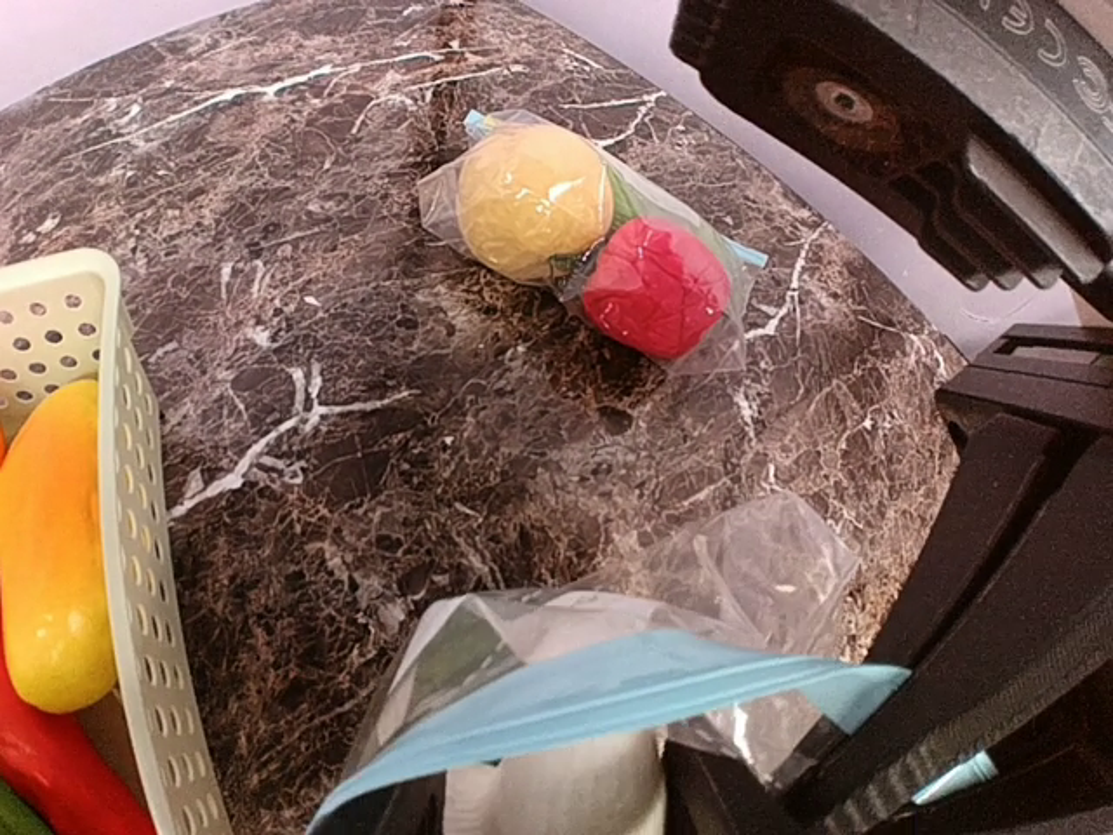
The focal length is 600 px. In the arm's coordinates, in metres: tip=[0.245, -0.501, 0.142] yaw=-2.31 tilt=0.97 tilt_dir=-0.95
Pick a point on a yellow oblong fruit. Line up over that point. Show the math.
Yellow oblong fruit: pixel (59, 653)
Spot straight below the gripper: (555, 736)
Offset right in the image ~ -0.129 m
Offset up in the image ~ 0.006 m
Image right, in the arm's axes = (cos(yaw), sin(yaw)) = (cos(-2.31), sin(-2.31)) = (-0.674, -0.739)
Image up, in the arm's axes = (-sin(yaw), cos(yaw)) = (0.739, -0.674)
Move = offset right * image right + offset up * image up = -0.129 * (-0.674, -0.739) + 0.006 * (0.739, -0.674) = (0.091, 0.091) m
Target = tip + move = (0.245, -0.501) + (0.091, 0.091) = (0.336, -0.410) m
Distance to move = sqrt(0.091**2 + 0.091**2) = 0.129 m
Lined up before the move (within 0.02 m)? 0.129 >= 0.02, so no
